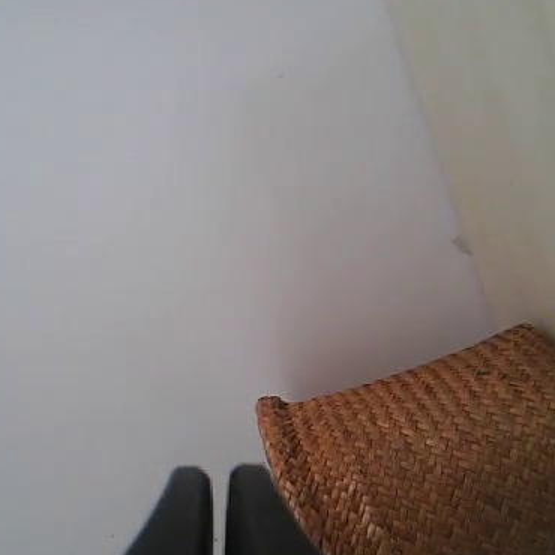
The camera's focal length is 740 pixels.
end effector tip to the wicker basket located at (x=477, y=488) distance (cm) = 42
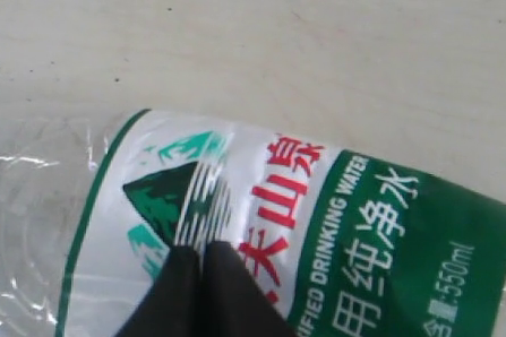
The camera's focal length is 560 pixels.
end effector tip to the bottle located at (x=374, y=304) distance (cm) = 4
